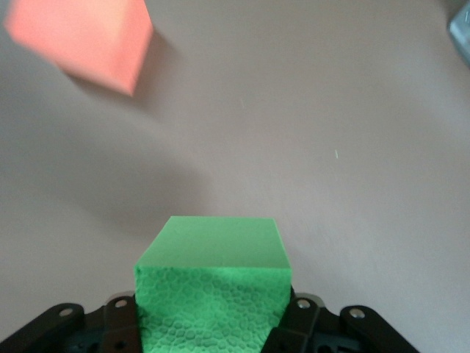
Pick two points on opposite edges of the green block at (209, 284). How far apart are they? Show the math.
Real size ≈ 6.1 cm
Endpoints: (136, 284), (290, 284)
Size in the image = 290 − 136 = 154 px
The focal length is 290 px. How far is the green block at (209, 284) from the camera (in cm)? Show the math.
Distance from the camera = focal length × real size ÷ size in the image = 290 × 6.1 ÷ 154 = 11.5 cm
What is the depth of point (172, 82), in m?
0.24
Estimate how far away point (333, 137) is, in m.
0.27
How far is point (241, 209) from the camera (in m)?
0.26
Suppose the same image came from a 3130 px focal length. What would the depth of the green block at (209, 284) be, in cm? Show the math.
Distance from the camera = focal length × real size ÷ size in the image = 3130 × 6.1 ÷ 154 = 124.0 cm
